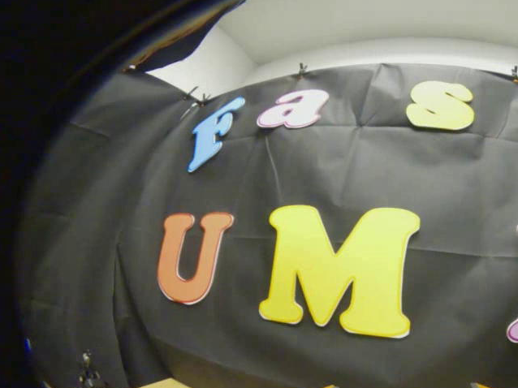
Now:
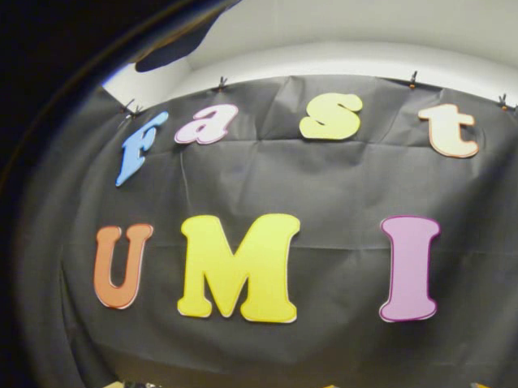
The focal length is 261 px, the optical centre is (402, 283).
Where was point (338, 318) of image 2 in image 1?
[461, 336]
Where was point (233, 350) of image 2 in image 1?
[324, 363]
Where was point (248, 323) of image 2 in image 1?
[348, 335]
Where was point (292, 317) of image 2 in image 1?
[404, 332]
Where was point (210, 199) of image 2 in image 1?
[306, 187]
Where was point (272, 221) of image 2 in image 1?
[385, 216]
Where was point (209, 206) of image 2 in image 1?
[304, 195]
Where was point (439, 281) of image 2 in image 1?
out of view
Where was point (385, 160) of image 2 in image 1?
[507, 156]
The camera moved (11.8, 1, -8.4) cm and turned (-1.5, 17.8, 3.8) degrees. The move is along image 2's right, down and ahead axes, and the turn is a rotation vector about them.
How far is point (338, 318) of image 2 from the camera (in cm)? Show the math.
Same point in image 1: (461, 336)
Lens distortion: too large to triangulate
Depth by eye ≈ 61.5 cm
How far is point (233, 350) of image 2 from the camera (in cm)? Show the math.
Same point in image 1: (324, 363)
Lens distortion: too large to triangulate
Depth by eye ≈ 54.2 cm
